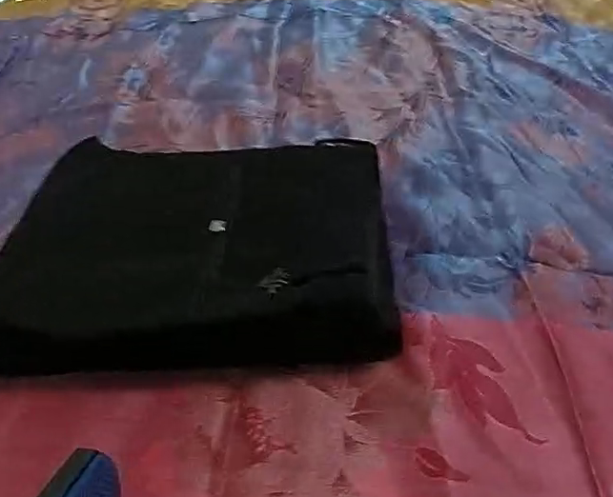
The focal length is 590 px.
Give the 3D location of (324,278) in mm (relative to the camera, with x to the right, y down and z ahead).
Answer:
(11, 18, 355)

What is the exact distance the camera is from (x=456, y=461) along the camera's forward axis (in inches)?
11.90

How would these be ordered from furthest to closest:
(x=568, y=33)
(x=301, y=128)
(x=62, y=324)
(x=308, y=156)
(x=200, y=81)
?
(x=568, y=33) → (x=200, y=81) → (x=301, y=128) → (x=308, y=156) → (x=62, y=324)

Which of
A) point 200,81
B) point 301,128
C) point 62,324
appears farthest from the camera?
point 200,81

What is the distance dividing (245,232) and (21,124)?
1.316 feet

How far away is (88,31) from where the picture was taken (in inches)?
33.07

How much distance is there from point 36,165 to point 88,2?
54.9 cm

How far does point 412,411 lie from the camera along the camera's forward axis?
333mm

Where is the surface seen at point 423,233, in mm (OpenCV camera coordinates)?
(92, -12, 458)

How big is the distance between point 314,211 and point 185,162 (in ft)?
0.444

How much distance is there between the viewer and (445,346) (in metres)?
0.372

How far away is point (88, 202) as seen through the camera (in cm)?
45.1

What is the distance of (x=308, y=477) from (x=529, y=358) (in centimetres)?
16.5

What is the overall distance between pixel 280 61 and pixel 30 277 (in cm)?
44.0

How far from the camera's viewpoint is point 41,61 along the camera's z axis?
0.761 meters

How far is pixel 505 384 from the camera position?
34.5 centimetres

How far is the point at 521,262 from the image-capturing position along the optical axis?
16.89 inches

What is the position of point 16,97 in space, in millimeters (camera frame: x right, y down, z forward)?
(-379, -199, 681)

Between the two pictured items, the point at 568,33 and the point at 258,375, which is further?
the point at 568,33

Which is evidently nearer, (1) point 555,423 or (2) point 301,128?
(1) point 555,423

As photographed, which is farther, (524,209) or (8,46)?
(8,46)

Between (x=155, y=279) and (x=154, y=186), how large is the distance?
4.41 inches

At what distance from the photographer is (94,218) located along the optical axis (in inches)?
17.02
